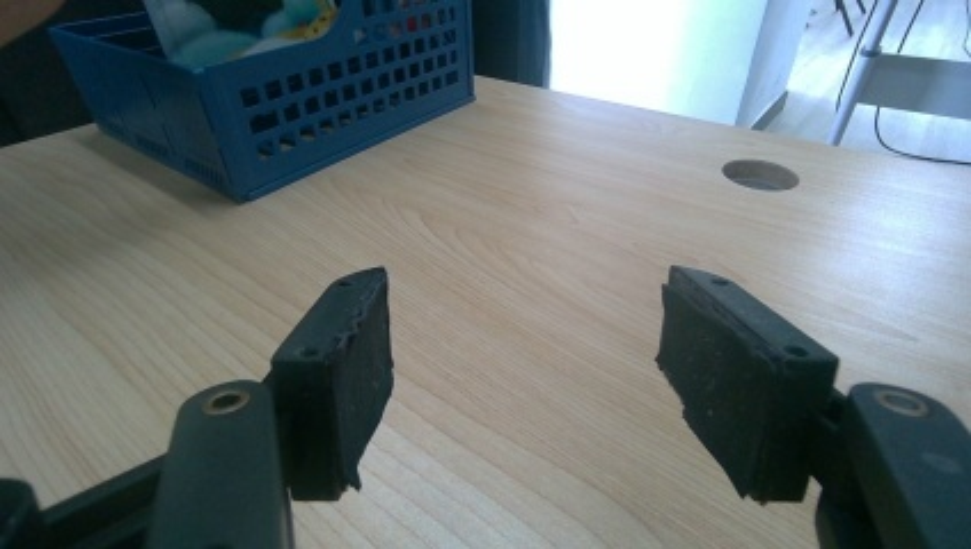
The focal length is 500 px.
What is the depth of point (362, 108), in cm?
40.4
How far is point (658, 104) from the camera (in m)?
1.814
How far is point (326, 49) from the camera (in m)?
0.352
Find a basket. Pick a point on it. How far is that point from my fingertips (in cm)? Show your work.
Where the fingertips would meet: at (523, 302), depth ~ 11.2 cm
Basket: at (319, 104), depth ~ 36.3 cm
Forward = object depth - fingertip depth = 36.3 - 11.2 = 25.1 cm
Right of the fingertips ~ -12.9 cm
Down from the fingertips ~ -13.1 cm
Total distance = sqrt(forward**2 + right**2 + down**2) = sqrt(25.1**2 + (-12.9)**2 + (-13.1)**2) = 31.1 cm
